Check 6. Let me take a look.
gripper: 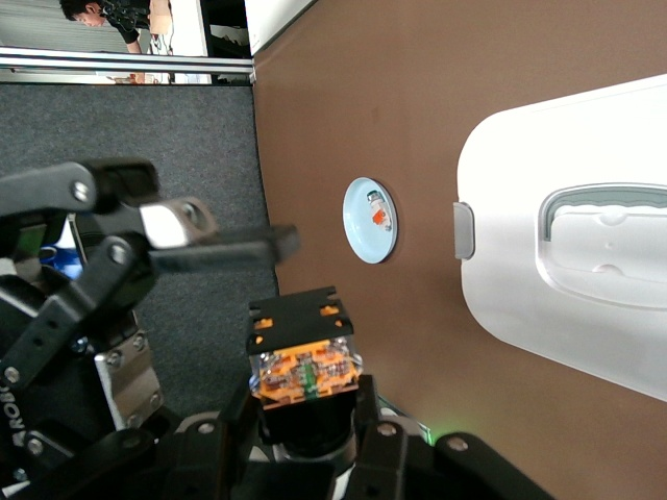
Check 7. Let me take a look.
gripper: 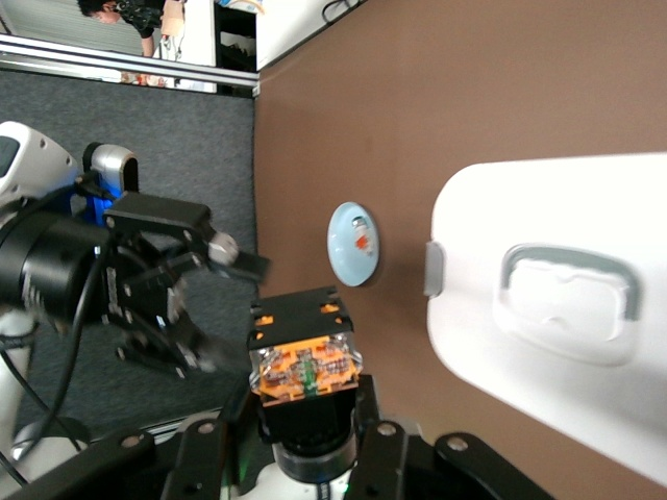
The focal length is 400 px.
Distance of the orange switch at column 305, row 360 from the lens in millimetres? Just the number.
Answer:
131
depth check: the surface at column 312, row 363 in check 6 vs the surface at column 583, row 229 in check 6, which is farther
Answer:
surface at column 583, row 229 in check 6
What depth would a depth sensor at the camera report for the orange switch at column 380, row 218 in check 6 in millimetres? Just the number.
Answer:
824
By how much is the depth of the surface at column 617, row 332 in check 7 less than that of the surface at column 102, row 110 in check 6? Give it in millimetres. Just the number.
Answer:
878
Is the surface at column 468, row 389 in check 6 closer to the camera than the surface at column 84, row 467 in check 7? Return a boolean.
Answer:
False
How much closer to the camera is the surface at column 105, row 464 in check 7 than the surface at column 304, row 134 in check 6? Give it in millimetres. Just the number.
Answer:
987
